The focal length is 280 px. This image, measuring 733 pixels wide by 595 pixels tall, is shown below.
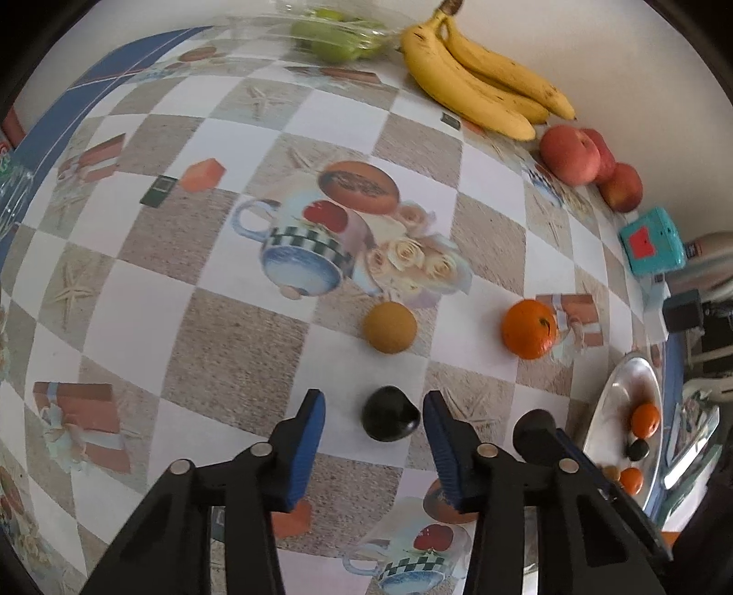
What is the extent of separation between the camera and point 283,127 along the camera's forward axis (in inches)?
6.23

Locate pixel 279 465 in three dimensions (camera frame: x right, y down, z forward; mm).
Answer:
(-27, 42, 71)

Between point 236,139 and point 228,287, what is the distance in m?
0.112

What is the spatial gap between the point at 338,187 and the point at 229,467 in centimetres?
15.7

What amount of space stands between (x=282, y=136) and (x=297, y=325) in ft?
0.440

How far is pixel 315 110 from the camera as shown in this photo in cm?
16.8

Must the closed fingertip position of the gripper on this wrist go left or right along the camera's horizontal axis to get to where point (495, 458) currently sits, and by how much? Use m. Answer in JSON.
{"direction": "right", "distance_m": 0.037}

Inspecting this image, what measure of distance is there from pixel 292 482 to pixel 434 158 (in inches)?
8.52

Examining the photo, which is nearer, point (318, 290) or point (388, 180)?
point (318, 290)

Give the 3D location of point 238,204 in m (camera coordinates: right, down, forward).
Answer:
(-0.078, -0.069, 0.141)

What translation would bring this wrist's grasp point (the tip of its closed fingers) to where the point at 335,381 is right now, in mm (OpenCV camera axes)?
(-18, -6, 6)

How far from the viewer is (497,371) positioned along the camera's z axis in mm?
162

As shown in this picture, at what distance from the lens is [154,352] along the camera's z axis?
0.114 m

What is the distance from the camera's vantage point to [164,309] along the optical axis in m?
0.120

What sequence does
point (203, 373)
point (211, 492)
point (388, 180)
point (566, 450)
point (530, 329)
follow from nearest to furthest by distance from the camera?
point (211, 492)
point (566, 450)
point (203, 373)
point (530, 329)
point (388, 180)

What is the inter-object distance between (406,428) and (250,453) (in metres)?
0.074

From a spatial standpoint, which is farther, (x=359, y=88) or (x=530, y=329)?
(x=359, y=88)

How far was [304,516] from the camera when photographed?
4.59 inches

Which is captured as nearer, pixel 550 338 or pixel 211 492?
pixel 211 492

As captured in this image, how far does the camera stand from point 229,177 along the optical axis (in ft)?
0.467

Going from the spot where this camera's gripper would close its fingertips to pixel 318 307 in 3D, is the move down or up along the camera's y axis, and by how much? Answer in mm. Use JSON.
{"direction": "up", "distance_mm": 42}

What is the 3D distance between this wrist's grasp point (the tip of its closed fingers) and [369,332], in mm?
30

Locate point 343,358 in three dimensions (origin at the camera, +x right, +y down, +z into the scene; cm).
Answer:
(-1.4, 1.8, 14.0)

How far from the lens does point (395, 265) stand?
15.8cm

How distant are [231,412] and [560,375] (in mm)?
220

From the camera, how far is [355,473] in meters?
0.129

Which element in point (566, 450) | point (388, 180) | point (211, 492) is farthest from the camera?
point (388, 180)
